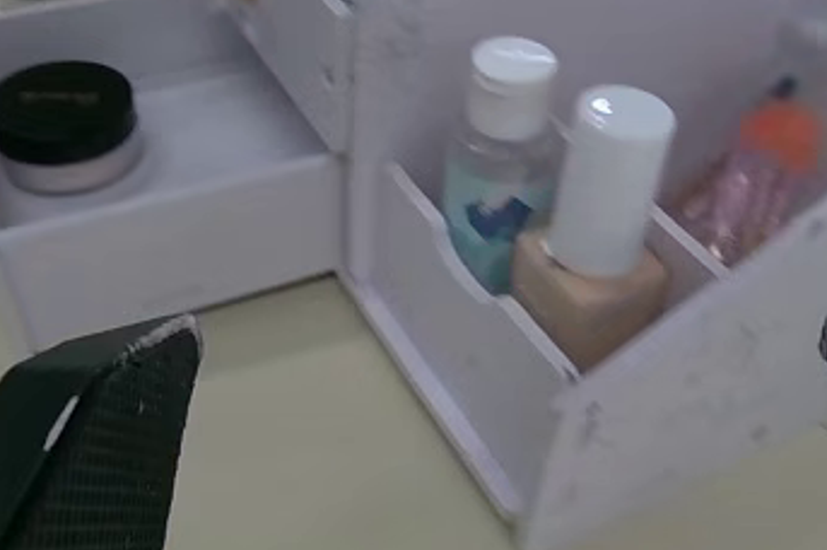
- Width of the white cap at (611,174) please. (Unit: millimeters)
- 23 millimeters
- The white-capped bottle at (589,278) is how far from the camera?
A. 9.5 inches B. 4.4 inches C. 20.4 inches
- A. 9.5 inches
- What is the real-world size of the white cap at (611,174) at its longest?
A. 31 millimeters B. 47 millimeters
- B. 47 millimeters
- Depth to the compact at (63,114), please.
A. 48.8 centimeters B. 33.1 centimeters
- B. 33.1 centimeters
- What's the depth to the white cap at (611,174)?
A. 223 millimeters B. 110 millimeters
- A. 223 millimeters
